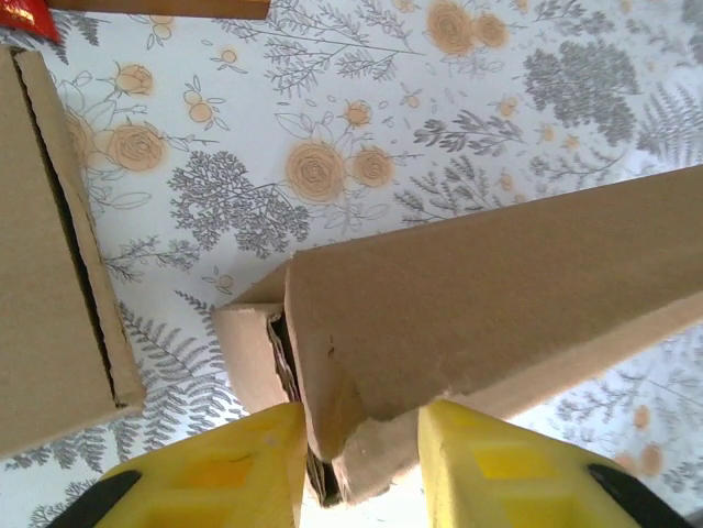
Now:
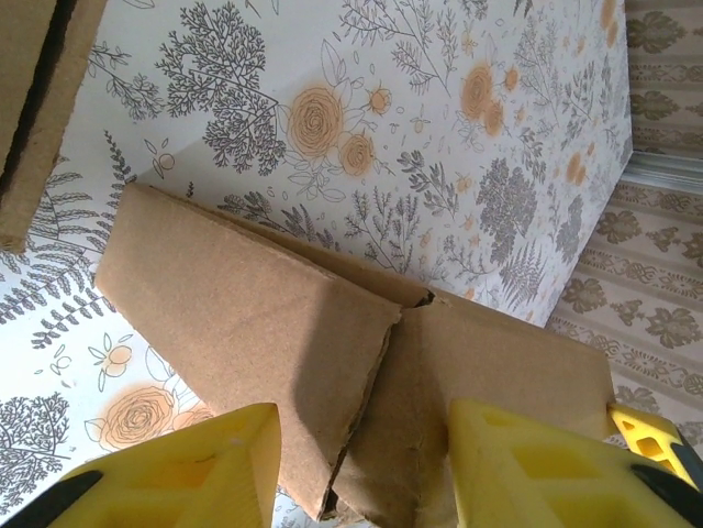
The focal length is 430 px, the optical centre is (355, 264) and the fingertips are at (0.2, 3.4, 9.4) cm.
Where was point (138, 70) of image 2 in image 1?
[168, 239]
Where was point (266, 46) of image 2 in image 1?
[237, 156]
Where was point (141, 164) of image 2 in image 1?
[210, 295]
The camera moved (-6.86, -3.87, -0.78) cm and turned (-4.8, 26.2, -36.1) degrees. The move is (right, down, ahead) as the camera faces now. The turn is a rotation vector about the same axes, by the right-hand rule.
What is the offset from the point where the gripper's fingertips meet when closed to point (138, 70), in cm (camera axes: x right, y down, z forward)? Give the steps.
Same point in image 1: (168, 239)
Lens distortion: small
Without the rotation = (168, 239) rotated by (4.8, -26.2, 36.1) degrees = (-46, -37)
Parallax in x = -46 - 138 = -184 px
Pixels from centre = -46 - 355 = -401 px
Depth = (focal length * move right - pixels from centre * move ahead) / parallax = (430 * (-6.86) - (-401) * (-0.78)) / (-184) = (-2949.8 - 312.78) / (-184) = -3262.58 / (-184) = 17.7 cm
Right of the camera = (x - centre x) * depth / focal length = (138 - 355) * 17.7 / 430 = -8.9 cm
Down from the camera = (y - centre y) * depth / focal length = (70 - 264) * 17.7 / 430 = -8.0 cm
From the fingertips = (right, down, depth) - fingertips = (-8.9, -8.0, 17.7) - (0.2, 3.4, 9.4) = (-9.1, -11.4, 8.3) cm
If I closed now, would that point be between the fingertips? no
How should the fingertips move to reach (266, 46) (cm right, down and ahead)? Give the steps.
Same point in image 1: (237, 156)
Lens distortion: small
Without the rotation = (237, 156) rotated by (4.8, -26.2, 36.1) degrees = (119, -43)
Parallax in x = 119 - 266 = -147 px
Pixels from centre = 119 - 355 = -236 px
Depth = (focal length * move right - pixels from centre * move ahead) / parallax = (430 * (-6.86) - (-236) * (-0.78)) / (-147) = (-2949.8 - 184.08) / (-147) = -3133.88 / (-147) = 21.3 cm
Right of the camera = (x - centre x) * depth / focal length = (266 - 355) * 21.3 / 430 = -4.4 cm
Down from the camera = (y - centre y) * depth / focal length = (46 - 264) * 21.3 / 430 = -10.8 cm
From the fingertips = (right, down, depth) - fingertips = (-4.4, -10.8, 21.3) - (0.2, 3.4, 9.4) = (-4.6, -14.2, 11.9) cm
If I closed now, would that point be between the fingertips? no
